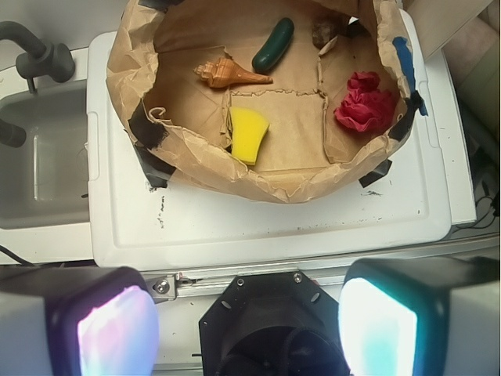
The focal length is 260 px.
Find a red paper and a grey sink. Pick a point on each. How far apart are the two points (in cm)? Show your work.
Red paper: at (365, 107), depth ≈ 24.7 cm
Grey sink: at (39, 157), depth ≈ 37.6 cm
Gap in the image plane ≈ 43.0 cm
Depth gap = 37.6 − 24.7 = 12.9 cm
Total distance = √(gap in the image plane² + depth gap²) = √(43.0² + 12.9²) = 44.9 cm
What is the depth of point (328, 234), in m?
0.28
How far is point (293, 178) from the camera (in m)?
0.28
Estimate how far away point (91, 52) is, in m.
0.31
